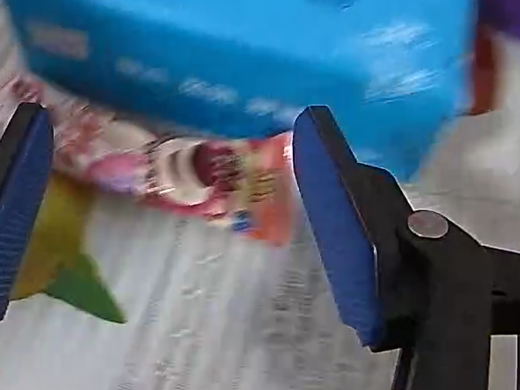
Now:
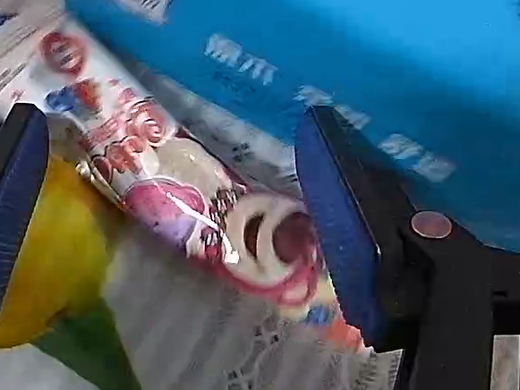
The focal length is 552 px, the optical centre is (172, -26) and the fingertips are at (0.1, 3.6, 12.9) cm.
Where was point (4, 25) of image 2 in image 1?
out of view
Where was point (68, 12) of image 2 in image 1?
[27, 67]
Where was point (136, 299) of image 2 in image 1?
[109, 246]
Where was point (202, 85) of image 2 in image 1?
[121, 90]
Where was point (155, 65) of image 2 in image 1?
[88, 85]
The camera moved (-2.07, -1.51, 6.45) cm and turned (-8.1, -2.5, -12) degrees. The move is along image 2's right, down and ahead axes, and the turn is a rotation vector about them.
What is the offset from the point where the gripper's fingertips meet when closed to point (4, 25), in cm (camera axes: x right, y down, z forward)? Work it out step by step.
Match in image 1: out of view, so can't triangulate
Estimated depth ≈ 14.0 cm
Right of the camera = (x − centre x) × depth / focal length = (4 − 172) × 14.0 / 552 = -4.3 cm
Down from the camera = (y − centre y) × depth / focal length = (25 − (-26)) × 14.0 / 552 = 1.3 cm
Offset = (right, down, depth) − fingertips = (-4.3, 1.3, 14.0) − (0.1, 3.6, 12.9) = (-4.4, -2.3, 1.1) cm
Is that point where the fingertips would close? no
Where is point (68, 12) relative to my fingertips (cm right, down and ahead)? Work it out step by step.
Match in image 1: (27, 67)
Lens distortion: small
Without the rotation = (27, 67) rotated by (8.1, 2.5, 12) degrees = (46, -41)
Parallax in y = -41 − 12 = -53 px
Pixels from centre = -41 − (-26) = -15 px
Depth = (focal length × move down − pixels from centre × move ahead) / parallax = (552 × (-1.51) − (-15) × 6.45) / (-53) = (-833.52 − (-96.75)) / (-53) = -736.77 / (-53) = 13.9 cm
Right of the camera = (x − centre x) × depth / focal length = (68 − 172) × 13.9 / 552 = -2.6 cm
Down from the camera = (y − centre y) × depth / focal length = (12 − (-26)) × 13.9 / 552 = 1.0 cm
Offset = (right, down, depth) − fingertips = (-2.6, 1.0, 13.9) − (0.1, 3.6, 12.9) = (-2.7, -2.6, 1.0) cm
Is that point where the fingertips would close? no
